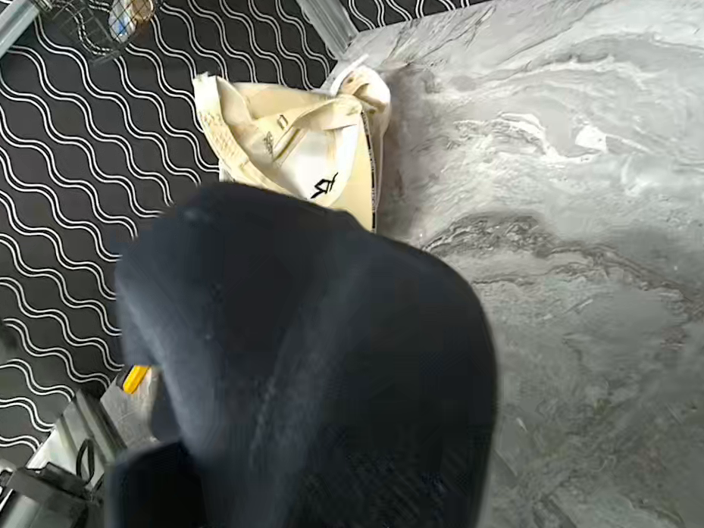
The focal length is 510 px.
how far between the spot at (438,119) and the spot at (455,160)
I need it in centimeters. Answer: 8.4
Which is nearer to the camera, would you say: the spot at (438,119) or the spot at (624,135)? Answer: spot at (624,135)
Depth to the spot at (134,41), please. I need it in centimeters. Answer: 70.4
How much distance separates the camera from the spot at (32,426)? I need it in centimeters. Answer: 70.5
